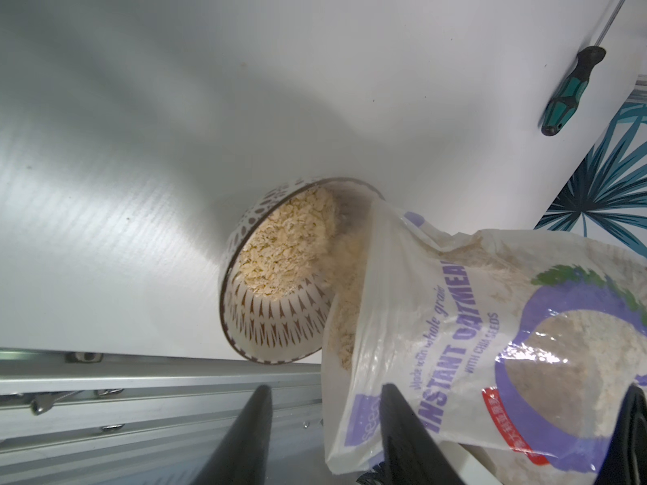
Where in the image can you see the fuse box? Not found
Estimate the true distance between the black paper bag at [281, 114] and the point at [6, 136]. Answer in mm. No black paper bag in this image
Tell me the distance between the camera and the oatmeal bag at [483, 336]. Answer in mm. 119 mm
Depth estimate for the point at [559, 369], please. Answer in mm. 124 mm
